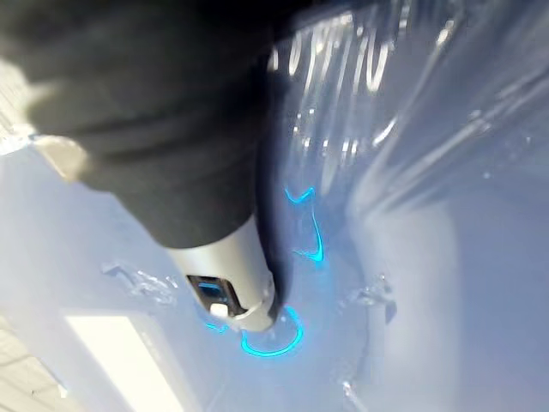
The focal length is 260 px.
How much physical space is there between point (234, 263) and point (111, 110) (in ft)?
0.266

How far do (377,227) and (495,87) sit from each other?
101 millimetres

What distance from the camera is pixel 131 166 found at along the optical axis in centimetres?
8.4

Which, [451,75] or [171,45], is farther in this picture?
[451,75]

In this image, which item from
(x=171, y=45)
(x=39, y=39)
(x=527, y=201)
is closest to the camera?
(x=39, y=39)

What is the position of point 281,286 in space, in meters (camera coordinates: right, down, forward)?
(0.012, 0.060, 0.221)

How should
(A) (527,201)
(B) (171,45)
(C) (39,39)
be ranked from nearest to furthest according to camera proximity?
(C) (39,39)
(B) (171,45)
(A) (527,201)

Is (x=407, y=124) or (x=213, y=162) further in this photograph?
(x=407, y=124)

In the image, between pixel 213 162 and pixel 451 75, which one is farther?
pixel 451 75

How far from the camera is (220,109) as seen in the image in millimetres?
82

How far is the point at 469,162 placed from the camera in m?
0.157

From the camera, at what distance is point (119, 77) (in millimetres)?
96

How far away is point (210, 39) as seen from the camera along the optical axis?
0.104 meters

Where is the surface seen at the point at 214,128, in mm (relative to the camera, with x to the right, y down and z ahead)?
(-18, -29, 84)

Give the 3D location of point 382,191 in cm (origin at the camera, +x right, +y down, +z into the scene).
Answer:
(7.7, -1.7, 17.5)

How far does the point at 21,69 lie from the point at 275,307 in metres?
0.212

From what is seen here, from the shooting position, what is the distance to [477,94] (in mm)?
131

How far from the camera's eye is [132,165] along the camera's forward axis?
84mm

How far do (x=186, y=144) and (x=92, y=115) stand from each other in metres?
0.054

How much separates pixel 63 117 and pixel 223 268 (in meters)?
0.096

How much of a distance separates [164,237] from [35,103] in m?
0.080

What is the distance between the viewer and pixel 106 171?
0.087 metres

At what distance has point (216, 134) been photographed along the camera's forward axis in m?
0.085
